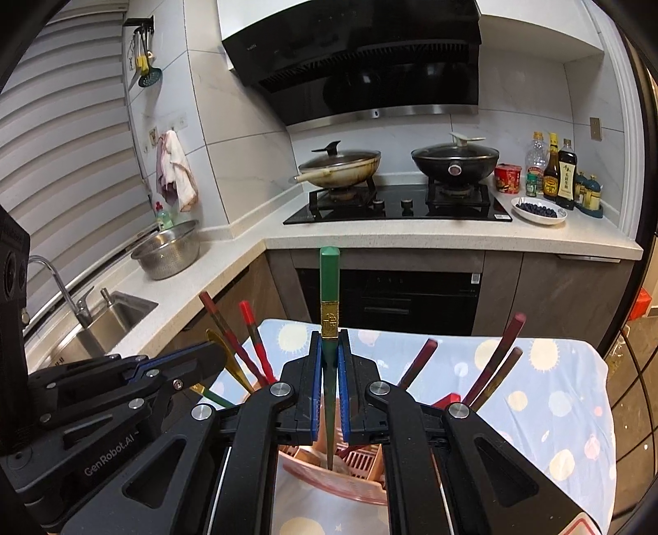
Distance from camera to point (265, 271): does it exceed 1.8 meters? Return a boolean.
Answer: false
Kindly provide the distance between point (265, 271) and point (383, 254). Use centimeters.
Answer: 40.5 centimeters
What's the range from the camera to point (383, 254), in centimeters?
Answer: 71.3 centimeters
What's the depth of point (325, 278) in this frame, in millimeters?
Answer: 95 millimeters
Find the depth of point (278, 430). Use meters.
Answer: 0.066 meters
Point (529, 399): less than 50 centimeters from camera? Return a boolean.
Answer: true
